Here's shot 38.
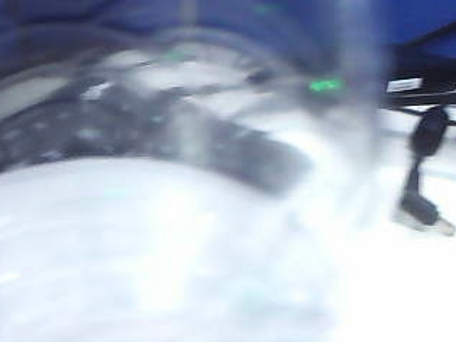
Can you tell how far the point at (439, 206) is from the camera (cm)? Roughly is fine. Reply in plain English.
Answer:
Looks like 33 cm.
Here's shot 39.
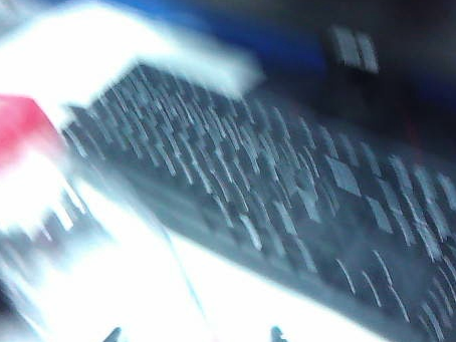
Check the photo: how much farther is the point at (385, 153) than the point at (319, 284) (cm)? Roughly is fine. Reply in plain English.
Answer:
It's 6 cm deeper.
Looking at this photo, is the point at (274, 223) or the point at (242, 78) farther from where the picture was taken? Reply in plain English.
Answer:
The point at (242, 78) is farther.
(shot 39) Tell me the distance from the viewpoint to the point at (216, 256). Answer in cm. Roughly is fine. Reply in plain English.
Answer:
35 cm or so.
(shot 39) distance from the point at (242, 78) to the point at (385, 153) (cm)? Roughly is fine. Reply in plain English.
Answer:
Best guess: 19 cm.
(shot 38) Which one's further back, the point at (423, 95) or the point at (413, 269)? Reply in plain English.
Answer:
the point at (423, 95)
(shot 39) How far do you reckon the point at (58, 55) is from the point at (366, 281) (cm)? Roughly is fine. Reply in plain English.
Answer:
About 43 cm apart.
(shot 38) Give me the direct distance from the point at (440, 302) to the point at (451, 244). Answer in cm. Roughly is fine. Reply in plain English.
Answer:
approx 4 cm
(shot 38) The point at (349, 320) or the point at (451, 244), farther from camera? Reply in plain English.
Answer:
The point at (451, 244) sits farther back.
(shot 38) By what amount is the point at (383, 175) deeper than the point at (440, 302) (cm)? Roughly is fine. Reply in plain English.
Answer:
That's about 8 cm.
